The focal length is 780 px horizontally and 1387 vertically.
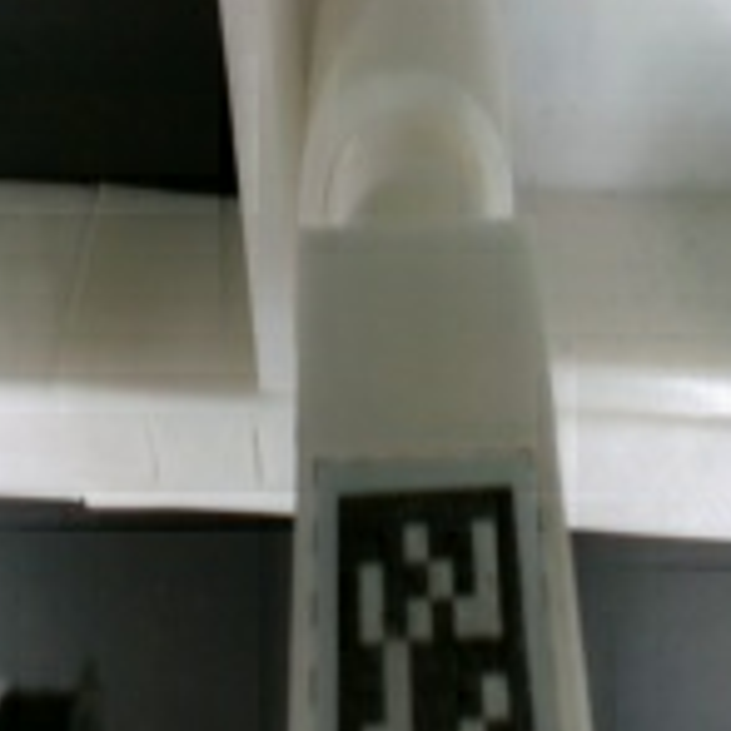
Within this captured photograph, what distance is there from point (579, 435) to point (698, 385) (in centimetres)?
2.1

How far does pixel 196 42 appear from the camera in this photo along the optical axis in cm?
14.4

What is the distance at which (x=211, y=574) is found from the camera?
227 mm

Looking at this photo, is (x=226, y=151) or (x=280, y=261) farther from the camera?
(x=226, y=151)

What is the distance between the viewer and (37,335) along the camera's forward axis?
146 mm

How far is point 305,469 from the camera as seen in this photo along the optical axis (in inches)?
3.45

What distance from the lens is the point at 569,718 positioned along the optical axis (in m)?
0.080

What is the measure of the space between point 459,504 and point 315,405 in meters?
0.018

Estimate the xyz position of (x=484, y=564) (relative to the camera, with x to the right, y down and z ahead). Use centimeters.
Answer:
(1.3, 1.2, 8.5)

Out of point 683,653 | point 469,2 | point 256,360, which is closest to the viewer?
point 469,2

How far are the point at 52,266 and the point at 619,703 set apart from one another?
18.6 centimetres

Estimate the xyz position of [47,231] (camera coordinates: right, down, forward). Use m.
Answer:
(-0.062, -0.015, 0.155)

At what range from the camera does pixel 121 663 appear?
253 mm

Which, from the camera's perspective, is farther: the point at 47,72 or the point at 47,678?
the point at 47,678

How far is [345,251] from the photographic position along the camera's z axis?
97 millimetres

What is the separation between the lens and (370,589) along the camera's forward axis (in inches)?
3.33

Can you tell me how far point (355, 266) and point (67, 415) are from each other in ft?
0.237

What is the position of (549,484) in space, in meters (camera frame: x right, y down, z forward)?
(0.021, 0.008, 0.088)

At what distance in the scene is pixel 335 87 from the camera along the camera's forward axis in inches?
4.43

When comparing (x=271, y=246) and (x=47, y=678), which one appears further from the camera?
(x=47, y=678)

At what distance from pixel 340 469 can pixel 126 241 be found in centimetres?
8.2

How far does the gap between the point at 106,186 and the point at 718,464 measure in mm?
122

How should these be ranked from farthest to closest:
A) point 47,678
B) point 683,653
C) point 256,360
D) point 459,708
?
1. point 47,678
2. point 683,653
3. point 256,360
4. point 459,708
